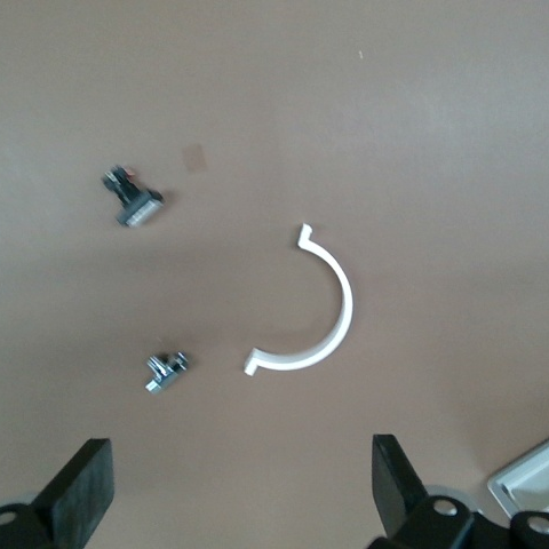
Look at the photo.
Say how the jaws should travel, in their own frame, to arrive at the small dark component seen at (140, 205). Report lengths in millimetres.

Approximately 137 millimeters left, 115 millimeters up and 339 millimeters forward.

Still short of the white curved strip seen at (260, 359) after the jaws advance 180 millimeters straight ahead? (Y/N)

Y

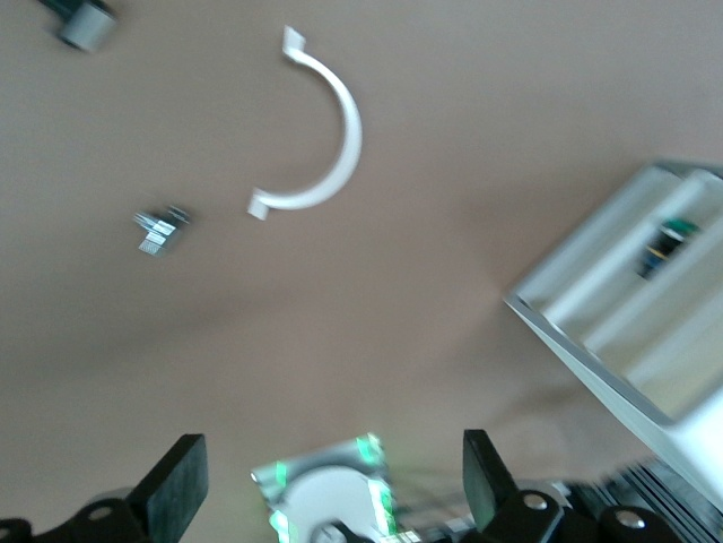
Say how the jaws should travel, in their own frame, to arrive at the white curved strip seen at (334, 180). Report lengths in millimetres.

Approximately 25 millimeters left, 142 millimeters up and 350 millimeters forward.

